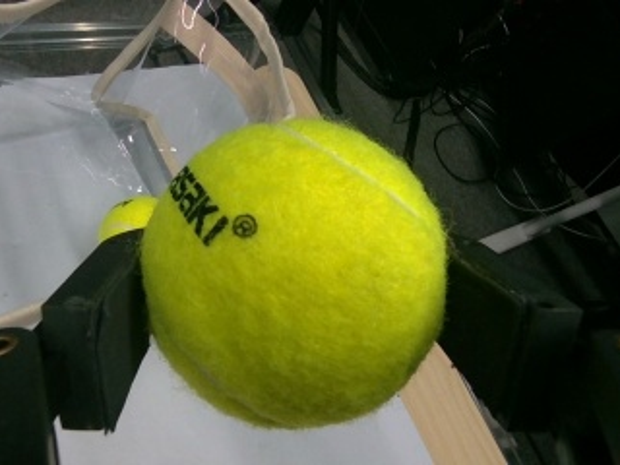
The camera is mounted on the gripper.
### Before the grasp: does the fuzzy yellow-green tennis ball at (x=295, y=256) fit within a 11 cm grip aperture?
(1) No (2) Yes
2

